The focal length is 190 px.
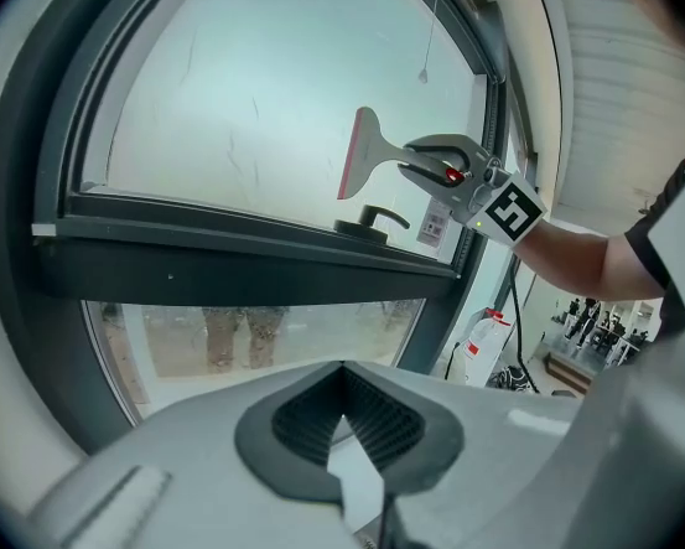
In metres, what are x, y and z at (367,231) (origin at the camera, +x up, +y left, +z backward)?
(0.075, -0.043, -0.315)

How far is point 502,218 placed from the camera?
0.178 m

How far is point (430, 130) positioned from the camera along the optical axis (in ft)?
1.220

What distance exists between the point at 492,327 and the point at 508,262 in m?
0.974

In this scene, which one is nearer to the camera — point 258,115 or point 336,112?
point 258,115

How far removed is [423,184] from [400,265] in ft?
0.518

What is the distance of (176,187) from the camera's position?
16.7cm

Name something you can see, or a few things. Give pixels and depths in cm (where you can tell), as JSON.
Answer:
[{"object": "squeegee", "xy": [367, 154], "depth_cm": 22.7}, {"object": "dark window handle", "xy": [368, 213]}]

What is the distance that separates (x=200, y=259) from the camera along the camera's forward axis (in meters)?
0.160

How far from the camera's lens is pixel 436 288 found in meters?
0.509

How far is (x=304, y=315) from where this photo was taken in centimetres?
38.0

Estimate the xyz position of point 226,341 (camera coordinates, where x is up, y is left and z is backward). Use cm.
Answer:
(-12.5, 21.3, -30.1)

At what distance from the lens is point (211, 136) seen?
168mm

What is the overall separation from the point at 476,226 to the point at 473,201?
0.039 metres

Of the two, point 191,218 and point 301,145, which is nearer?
point 191,218

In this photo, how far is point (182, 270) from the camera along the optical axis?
15.3 cm

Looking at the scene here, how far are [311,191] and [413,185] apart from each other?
0.267 meters

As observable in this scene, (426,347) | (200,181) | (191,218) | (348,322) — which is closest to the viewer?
(191,218)
